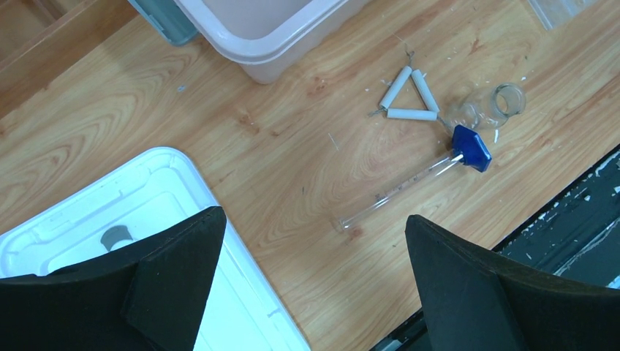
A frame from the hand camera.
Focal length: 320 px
I need to move sideways to line up with the lid @ (156, 186), and the move is 17 centimetres left.
Along the tool axis, the lid @ (156, 186) sits beyond the tool tip by 12 centimetres.
